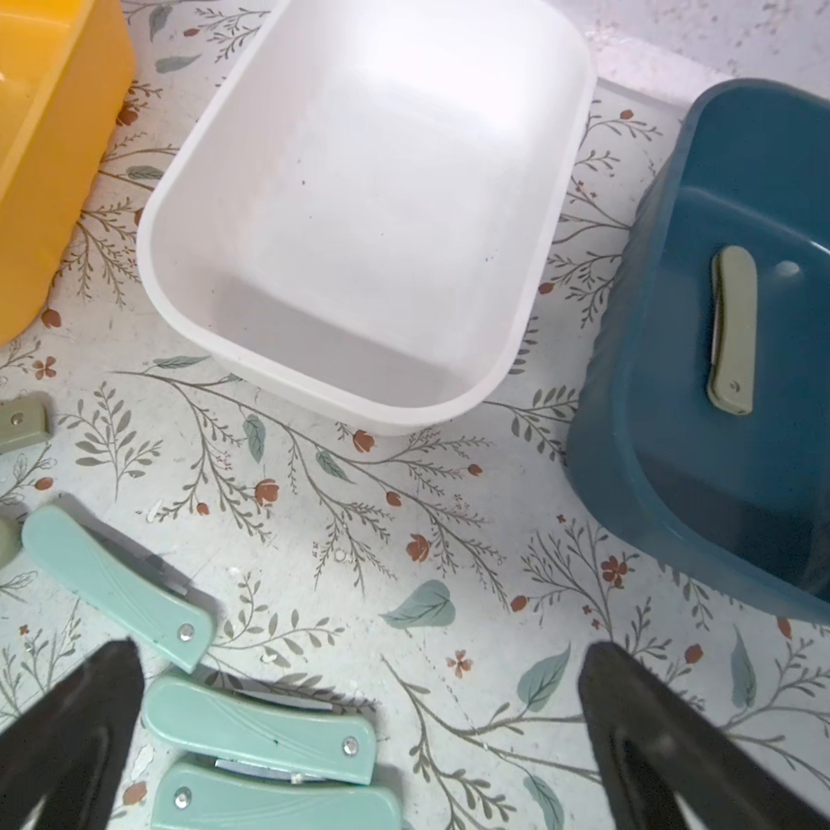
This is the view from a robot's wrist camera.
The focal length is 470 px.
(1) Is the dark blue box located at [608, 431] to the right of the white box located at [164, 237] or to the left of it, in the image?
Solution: right
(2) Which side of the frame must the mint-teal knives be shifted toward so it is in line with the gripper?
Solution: right
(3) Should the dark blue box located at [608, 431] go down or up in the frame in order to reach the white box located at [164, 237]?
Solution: up
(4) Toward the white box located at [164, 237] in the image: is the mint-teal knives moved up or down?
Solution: up
